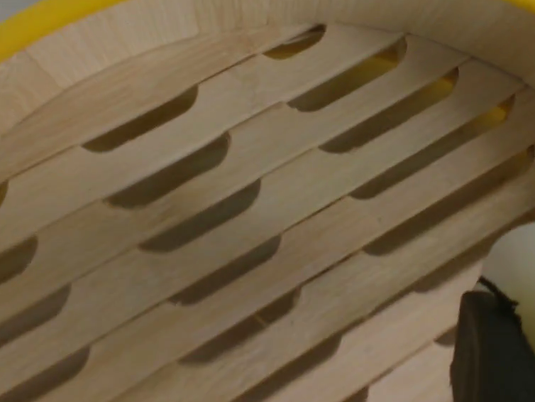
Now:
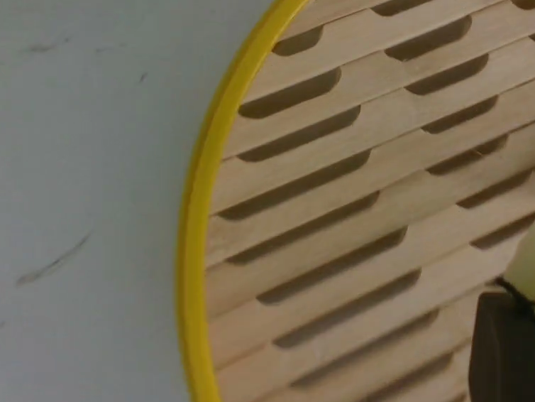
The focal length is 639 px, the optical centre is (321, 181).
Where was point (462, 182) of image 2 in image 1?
[235, 371]
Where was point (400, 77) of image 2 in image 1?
[130, 232]
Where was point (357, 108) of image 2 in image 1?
[66, 288]
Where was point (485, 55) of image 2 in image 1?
[256, 182]
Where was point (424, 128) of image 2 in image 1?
[172, 299]
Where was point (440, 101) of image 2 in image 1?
[193, 258]
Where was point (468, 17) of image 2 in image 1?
[226, 135]
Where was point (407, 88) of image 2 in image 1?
[142, 247]
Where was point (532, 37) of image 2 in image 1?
[323, 147]
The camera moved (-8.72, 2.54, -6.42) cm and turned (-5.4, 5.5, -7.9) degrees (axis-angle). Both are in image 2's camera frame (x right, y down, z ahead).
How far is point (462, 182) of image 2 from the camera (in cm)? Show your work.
In image 1: (235, 371)
Lens distortion: small
With the camera's turn undone = (235, 371) rotated by (5.4, -5.5, 7.9) degrees = (153, 293)
Shift in x = 153 - 462 = -309 px
Pixels from centre = 153 - 321 = -168 px
Depth = (focal length × move right - pixels from centre × move ahead) / shift = (639 × (-8.72) - (-168) × (-6.42)) / (-309) = (-5572.08 - 1078.56) / (-309) = -6650.64 / (-309) = 21.5 cm
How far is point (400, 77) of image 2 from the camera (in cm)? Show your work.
In image 1: (130, 232)
Lens distortion: small
With the camera's turn undone = (130, 232) rotated by (5.4, -5.5, 7.9) degrees = (60, 141)
Shift in x = 60 - 400 = -340 px
Pixels from centre = 60 - 321 = -261 px
Depth = (focal length × move right - pixels from centre × move ahead) / shift = (639 × (-8.72) - (-261) × (-6.42)) / (-340) = (-5572.08 - 1675.62) / (-340) = -7247.7 / (-340) = 21.3 cm
